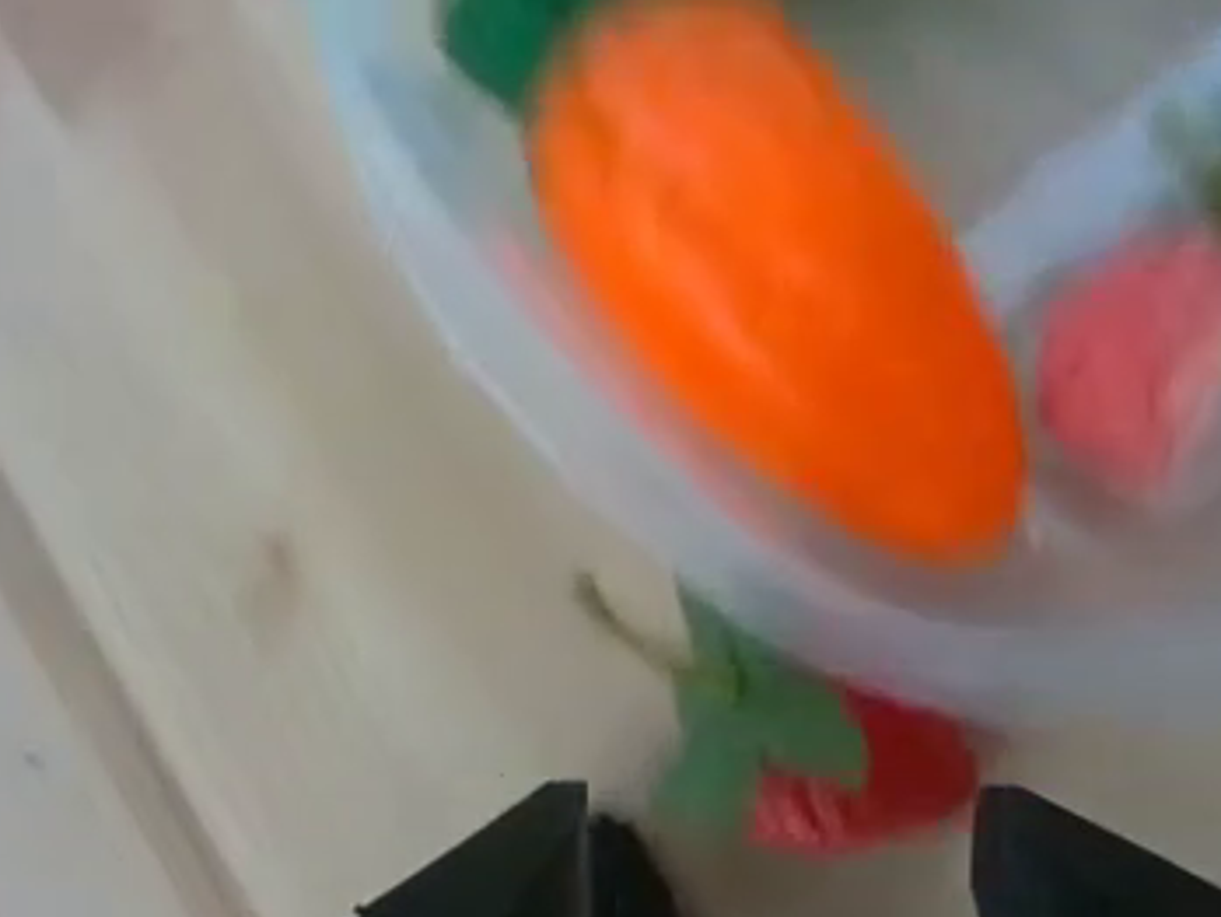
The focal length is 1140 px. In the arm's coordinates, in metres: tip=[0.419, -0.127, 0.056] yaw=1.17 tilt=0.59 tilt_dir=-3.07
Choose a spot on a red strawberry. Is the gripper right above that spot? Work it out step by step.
Red strawberry: pixel (848, 771)
Where the gripper would land: (819, 830)
Offset right in the picture ≈ 0.004 m
Offset up in the picture ≈ 0.006 m
Picture right, in the arm's axes = (cos(yaw), sin(yaw)) = (cos(1.17), sin(1.17)) = (0.390, 0.921)
Picture up, in the arm's axes = (-sin(yaw), cos(yaw)) = (-0.921, 0.390)
Move = offset right * picture right + offset up * picture up = 0.004 * (0.390, 0.921) + 0.006 * (-0.921, 0.390) = (-0.004, 0.006) m
Goal = tip + move = (0.419, -0.127) + (-0.004, 0.006) = (0.415, -0.121) m
Length of the move = sqrt((-0.004)^2 + 0.006^2) = 0.007 m
Lined up (within 0.02 m)? 0.007 < 0.02, so yes
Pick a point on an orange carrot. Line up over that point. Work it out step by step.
Orange carrot: pixel (774, 278)
Where the gripper would land: (819, 830)
Offset right in the picture ≈ 0.001 m
Offset up in the picture ≈ 0.056 m
Picture right, in the arm's axes = (cos(yaw), sin(yaw)) = (cos(1.17), sin(1.17)) = (0.390, 0.921)
Picture up, in the arm's axes = (-sin(yaw), cos(yaw)) = (-0.921, 0.390)
Move = offset right * picture right + offset up * picture up = 0.001 * (0.390, 0.921) + 0.056 * (-0.921, 0.390) = (-0.051, 0.023) m
Goal = tip + move = (0.419, -0.127) + (-0.051, 0.023) = (0.368, -0.104) m
Length of the move = sqrt((-0.051)^2 + 0.023^2) = 0.056 m
Lined up before the move (within 0.02 m)? 0.056 >= 0.02, so no
